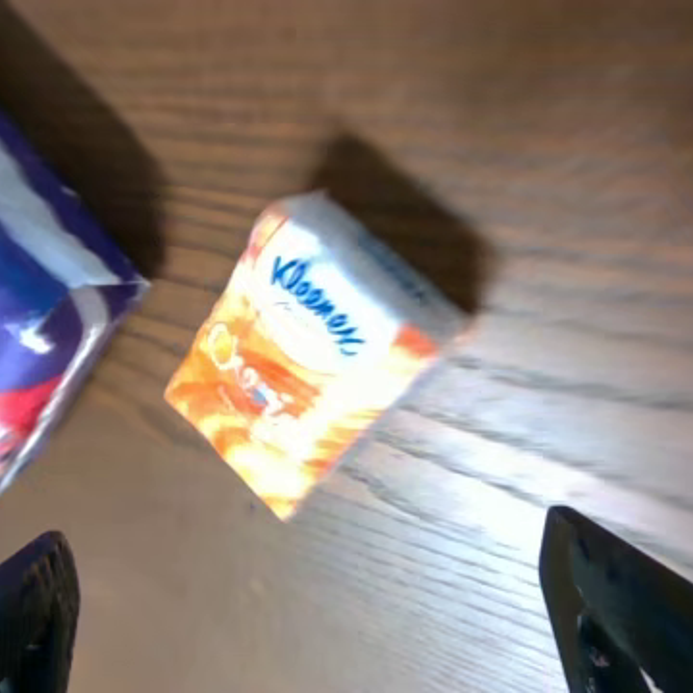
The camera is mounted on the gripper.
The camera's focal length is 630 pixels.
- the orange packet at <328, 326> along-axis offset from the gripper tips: 0.06 m
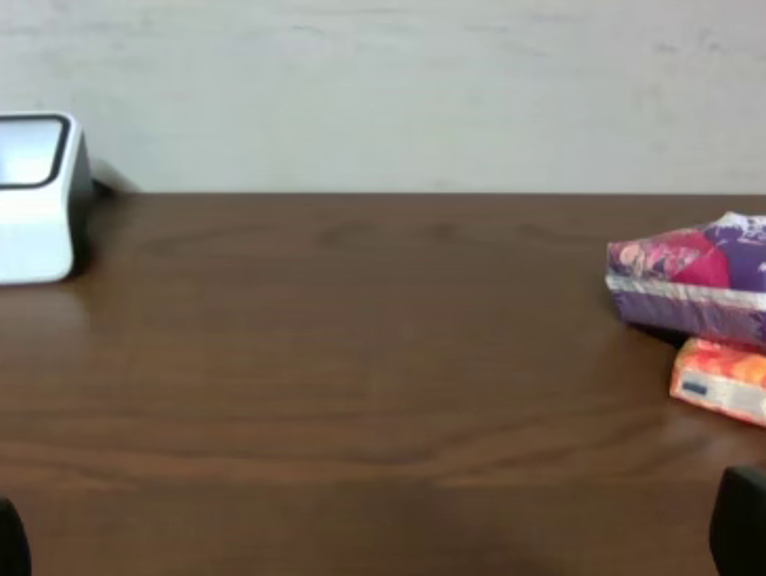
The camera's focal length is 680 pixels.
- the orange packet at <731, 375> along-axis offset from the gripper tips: 0.24 m
